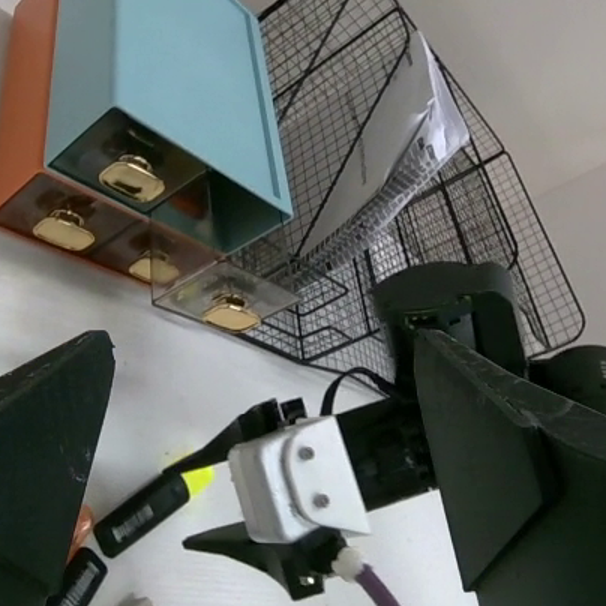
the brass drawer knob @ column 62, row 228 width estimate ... 3.6 cm
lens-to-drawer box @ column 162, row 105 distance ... 35.9 cm
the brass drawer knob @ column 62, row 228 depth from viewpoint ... 39.1 cm
